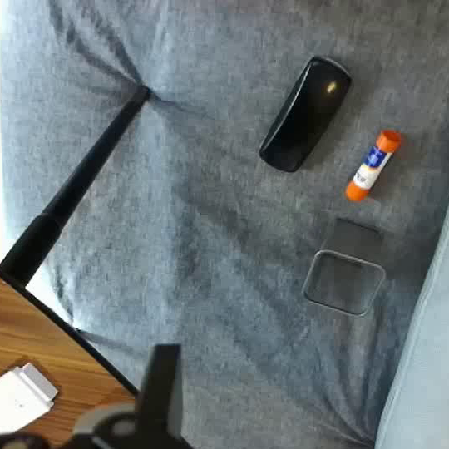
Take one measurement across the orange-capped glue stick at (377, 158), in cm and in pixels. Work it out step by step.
Real size ≈ 10.5 cm
Opposite edges: (352, 199), (395, 130)
Apparent size = √((395 - 352)² + (199 - 130)²) = 81 px
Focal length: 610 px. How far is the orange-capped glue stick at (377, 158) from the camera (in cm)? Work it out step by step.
Depth = focal length × real size / apparent size = 610 × 10.5 / 81 = 79.1 cm
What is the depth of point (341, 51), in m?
0.781
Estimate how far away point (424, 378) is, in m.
0.791
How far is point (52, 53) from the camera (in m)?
0.863
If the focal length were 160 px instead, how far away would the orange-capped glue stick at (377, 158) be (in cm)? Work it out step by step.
Depth = focal length × real size / apparent size = 160 × 10.5 / 81 = 20.7 cm
